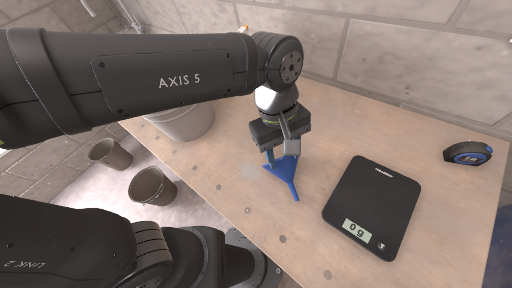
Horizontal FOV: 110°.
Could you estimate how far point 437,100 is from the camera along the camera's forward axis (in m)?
0.533

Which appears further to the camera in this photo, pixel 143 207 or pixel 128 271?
pixel 143 207

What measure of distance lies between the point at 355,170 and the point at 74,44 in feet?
1.881

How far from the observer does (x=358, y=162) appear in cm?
51.9

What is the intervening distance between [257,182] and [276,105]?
1.097ft

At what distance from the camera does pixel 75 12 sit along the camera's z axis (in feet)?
4.465

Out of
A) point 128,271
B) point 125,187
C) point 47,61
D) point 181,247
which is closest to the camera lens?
point 47,61

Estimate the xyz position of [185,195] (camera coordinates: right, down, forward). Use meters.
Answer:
(-0.596, 0.436, 1.545)

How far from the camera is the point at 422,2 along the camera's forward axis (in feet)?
1.342

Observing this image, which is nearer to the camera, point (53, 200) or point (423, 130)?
point (423, 130)

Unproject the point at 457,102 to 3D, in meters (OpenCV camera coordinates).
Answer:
(0.559, -0.115, 0.506)

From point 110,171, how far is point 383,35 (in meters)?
2.314

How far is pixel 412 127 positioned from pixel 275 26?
0.580 metres

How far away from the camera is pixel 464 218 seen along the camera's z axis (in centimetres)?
42.4

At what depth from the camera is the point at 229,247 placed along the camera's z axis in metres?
0.760

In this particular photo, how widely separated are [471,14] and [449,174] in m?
0.367

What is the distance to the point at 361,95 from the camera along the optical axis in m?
0.668

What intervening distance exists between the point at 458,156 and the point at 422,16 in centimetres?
35.2

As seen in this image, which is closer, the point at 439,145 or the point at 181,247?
the point at 181,247

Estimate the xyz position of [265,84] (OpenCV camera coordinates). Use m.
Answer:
(0.013, -0.082, 0.251)

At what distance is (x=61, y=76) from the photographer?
12.2 cm

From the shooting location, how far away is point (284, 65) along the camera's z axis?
23.2 centimetres

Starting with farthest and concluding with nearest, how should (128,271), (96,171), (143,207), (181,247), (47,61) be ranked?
(96,171), (143,207), (181,247), (128,271), (47,61)
